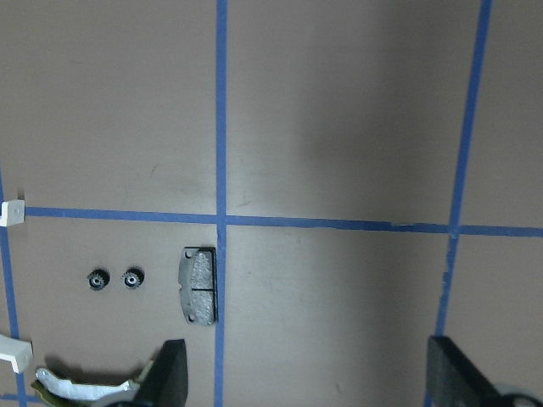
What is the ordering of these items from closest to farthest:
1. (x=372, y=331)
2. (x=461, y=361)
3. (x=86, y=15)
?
(x=461, y=361) → (x=86, y=15) → (x=372, y=331)

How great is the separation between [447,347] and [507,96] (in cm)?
34.8

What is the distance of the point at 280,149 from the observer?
0.414m

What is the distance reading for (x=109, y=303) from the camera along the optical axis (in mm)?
461

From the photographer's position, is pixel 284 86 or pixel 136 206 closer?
pixel 284 86

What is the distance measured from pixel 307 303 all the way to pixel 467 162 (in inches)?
9.04

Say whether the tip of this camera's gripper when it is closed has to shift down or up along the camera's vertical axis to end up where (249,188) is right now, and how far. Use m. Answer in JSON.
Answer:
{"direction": "up", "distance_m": 0.074}

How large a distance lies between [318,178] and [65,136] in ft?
0.905

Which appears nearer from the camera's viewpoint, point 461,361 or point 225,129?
point 461,361

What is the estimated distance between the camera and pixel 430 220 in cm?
42.2

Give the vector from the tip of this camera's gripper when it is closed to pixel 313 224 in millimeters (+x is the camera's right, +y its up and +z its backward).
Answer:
(30, 35, -268)

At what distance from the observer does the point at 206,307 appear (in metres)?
0.450

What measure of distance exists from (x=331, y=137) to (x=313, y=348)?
24.5 cm

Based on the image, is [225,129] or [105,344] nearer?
[225,129]

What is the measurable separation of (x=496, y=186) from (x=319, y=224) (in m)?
0.189

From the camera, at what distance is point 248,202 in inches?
16.86

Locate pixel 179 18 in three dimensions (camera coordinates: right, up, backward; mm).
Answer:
(-96, 185, -391)

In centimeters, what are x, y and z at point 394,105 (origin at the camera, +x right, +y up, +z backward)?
(12.1, 9.9, -39.9)

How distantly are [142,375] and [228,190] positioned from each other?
0.243 m

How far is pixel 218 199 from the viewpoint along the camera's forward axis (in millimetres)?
428

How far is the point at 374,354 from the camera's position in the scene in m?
0.459

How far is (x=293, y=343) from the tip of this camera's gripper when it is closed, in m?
0.320

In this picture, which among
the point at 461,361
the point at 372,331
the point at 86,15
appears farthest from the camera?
the point at 372,331

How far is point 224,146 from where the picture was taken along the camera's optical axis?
0.416 metres

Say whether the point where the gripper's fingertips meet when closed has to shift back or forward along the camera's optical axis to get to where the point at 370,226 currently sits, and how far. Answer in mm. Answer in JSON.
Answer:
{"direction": "forward", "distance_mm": 266}

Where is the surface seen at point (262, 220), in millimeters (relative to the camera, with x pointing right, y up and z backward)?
(-14, -20, -431)

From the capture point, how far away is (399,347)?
17.91 inches
